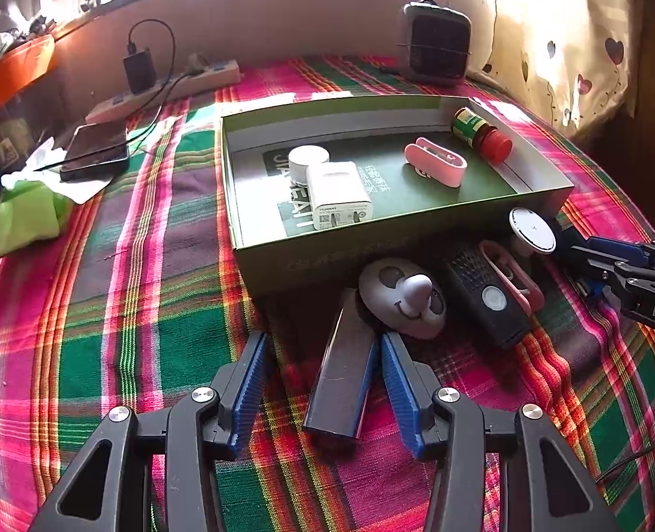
- Compare the pink clip seen at 435,160 with the dark bar seen at 340,376: which one is closer to the camera?
- the dark bar
- Figure out whether the face-shaped toy seen at 402,296 or the white round tub seen at 308,160 is nearer the camera.
- the face-shaped toy
- Depth check: which is nearer the camera, the black remote seen at 485,294 or the red-capped bottle seen at 482,133?
- the black remote
- Please give distance of the green box seen at 276,254 from the pink clip seen at 435,160. Give it in cm. A rough figure will do.
- 14 centimetres
- For this image, determine the depth of the white charger seen at 340,197. Give it in cm. A rough figure will do.
- 16 centimetres
- depth from camera for the white disc seen at 532,230
Give it in cm. A rough figure will do.
- 13 centimetres
- How much distance lies between the white charger seen at 340,197 and the face-shaped toy seen at 402,296, point to point, in cm? A rough figure will do.
- 7 centimetres
- what depth is the green box seen at 276,254 at
Give it in cm. A rough figure will do.
- 12 centimetres
